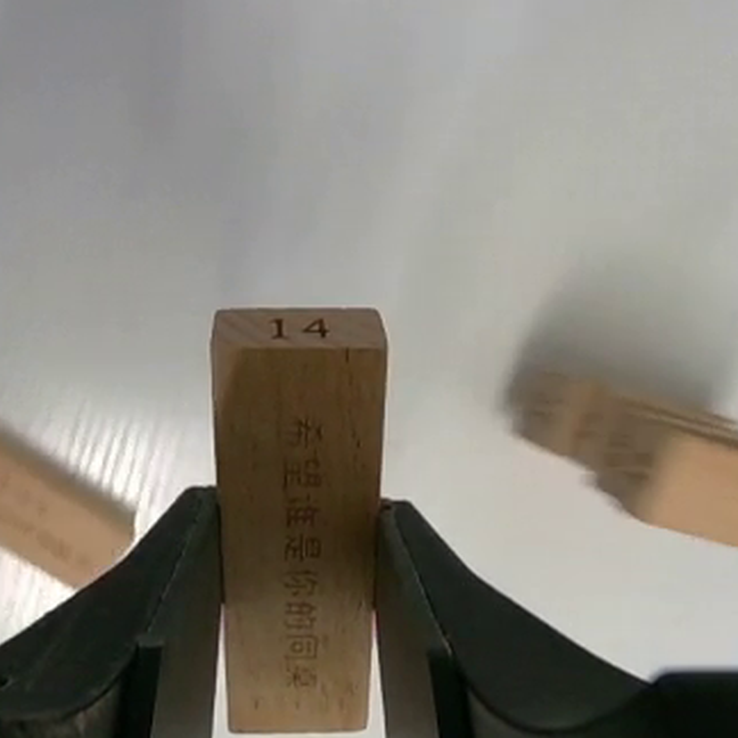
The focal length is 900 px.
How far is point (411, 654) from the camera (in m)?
0.095
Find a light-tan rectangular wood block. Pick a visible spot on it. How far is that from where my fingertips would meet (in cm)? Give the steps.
Where the fingertips would meet: pixel (293, 524), depth ≈ 14.9 cm
Light-tan rectangular wood block: pixel (297, 372), depth ≈ 12.3 cm
Ahead = object depth − fingertip depth = 12.3 − 14.9 = -2.6 cm
Right of the fingertips ≈ 0.1 cm
Down from the fingertips ≈ -2.4 cm
Total distance = √(ahead² + right² + down²) = √((-2.6)² + 0.1² + (-2.4)²) = 3.5 cm
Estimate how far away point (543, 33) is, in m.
0.273
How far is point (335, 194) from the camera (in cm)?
27.3
